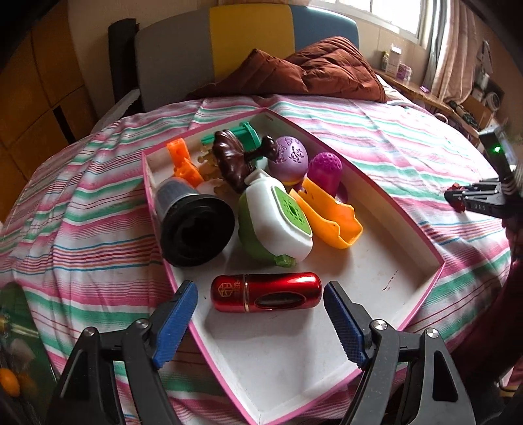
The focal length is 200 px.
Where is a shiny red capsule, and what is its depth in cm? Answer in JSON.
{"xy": [265, 292], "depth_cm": 11.9}
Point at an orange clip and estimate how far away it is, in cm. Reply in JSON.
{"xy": [186, 163], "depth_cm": 19.3}
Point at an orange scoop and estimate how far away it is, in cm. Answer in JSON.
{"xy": [330, 216], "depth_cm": 15.9}
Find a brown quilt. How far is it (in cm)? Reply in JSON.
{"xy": [327, 69], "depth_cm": 35.5}
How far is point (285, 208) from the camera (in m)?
0.126
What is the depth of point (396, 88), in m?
0.687
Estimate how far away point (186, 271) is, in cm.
15.2
